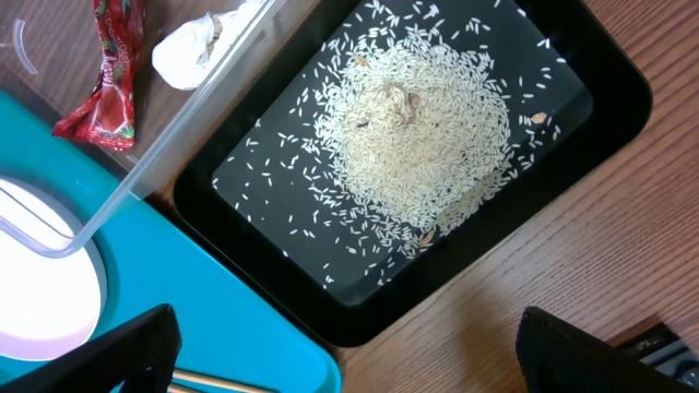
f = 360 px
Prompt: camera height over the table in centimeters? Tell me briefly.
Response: The camera is at 26.0 cm.

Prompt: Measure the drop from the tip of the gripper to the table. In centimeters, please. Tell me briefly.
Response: The tips are 18.2 cm up.

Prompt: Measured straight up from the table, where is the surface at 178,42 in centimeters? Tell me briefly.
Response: Its height is 2.5 cm.

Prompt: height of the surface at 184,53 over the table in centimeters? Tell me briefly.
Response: It's 2.4 cm up.

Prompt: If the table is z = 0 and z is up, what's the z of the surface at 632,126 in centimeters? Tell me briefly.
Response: Its height is 3.1 cm.

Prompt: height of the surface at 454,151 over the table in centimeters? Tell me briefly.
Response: It's 0.0 cm up.

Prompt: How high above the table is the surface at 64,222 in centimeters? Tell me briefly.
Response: It's 1.6 cm up.

